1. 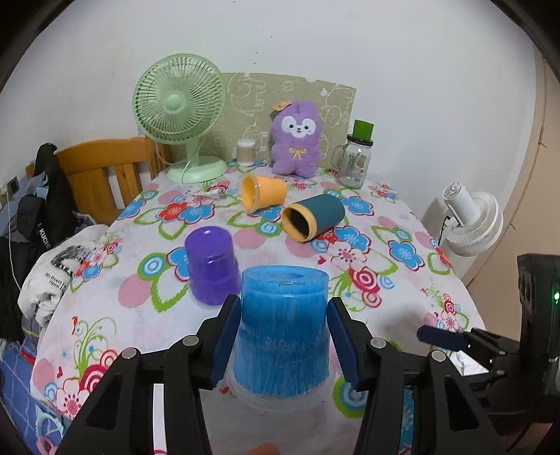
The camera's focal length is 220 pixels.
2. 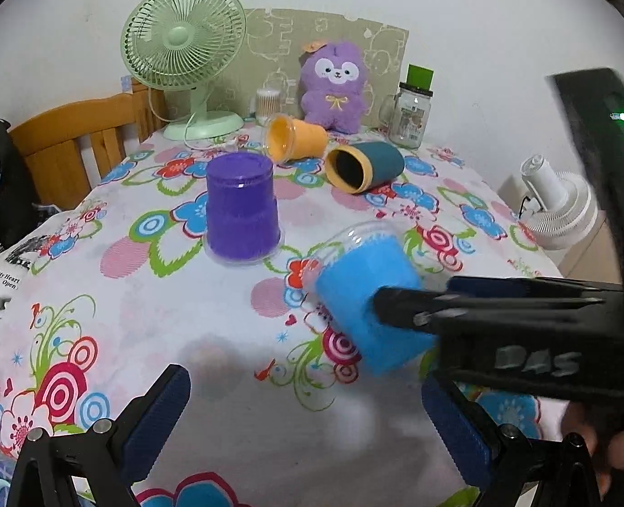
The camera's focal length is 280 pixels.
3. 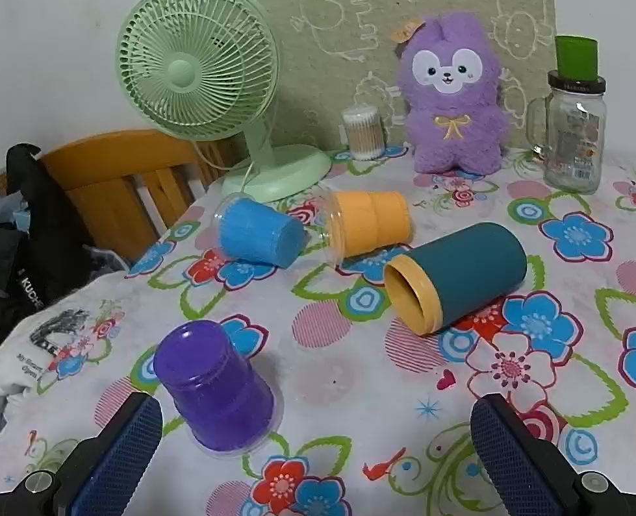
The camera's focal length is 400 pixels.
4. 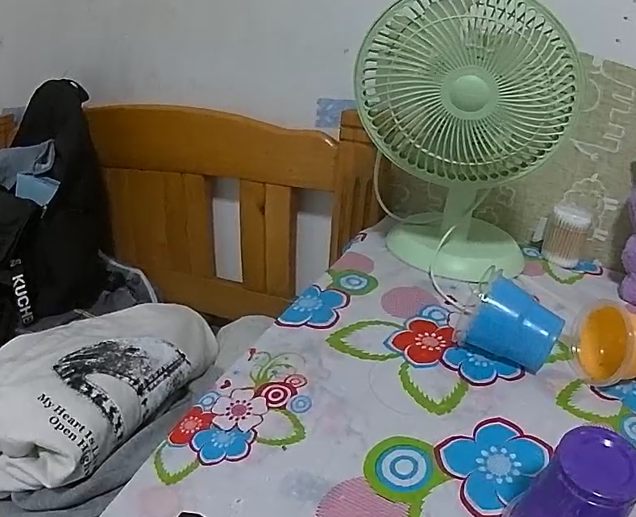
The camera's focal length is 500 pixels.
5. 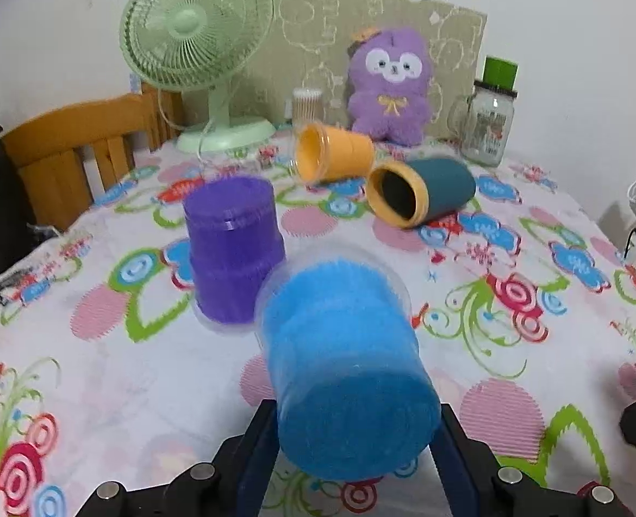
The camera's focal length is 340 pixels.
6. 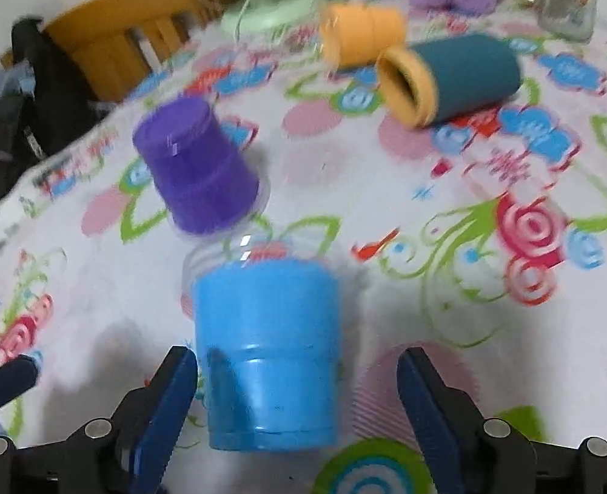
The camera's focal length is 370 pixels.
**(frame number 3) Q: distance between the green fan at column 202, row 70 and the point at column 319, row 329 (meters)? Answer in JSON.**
{"result_m": 0.316}

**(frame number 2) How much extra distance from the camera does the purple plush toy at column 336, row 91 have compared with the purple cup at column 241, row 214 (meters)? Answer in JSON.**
{"result_m": 0.294}

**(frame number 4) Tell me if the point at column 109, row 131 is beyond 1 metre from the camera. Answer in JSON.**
{"result": false}

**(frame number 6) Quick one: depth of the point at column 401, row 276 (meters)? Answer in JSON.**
{"result_m": 0.197}

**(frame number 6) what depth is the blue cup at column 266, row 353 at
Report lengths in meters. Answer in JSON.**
{"result_m": 0.132}

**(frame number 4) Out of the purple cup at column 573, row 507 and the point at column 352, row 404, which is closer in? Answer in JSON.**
{"result": "purple cup at column 573, row 507"}

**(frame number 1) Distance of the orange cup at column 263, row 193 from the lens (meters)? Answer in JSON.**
{"result_m": 0.377}

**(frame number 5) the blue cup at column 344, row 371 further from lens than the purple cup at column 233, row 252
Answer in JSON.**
{"result": false}

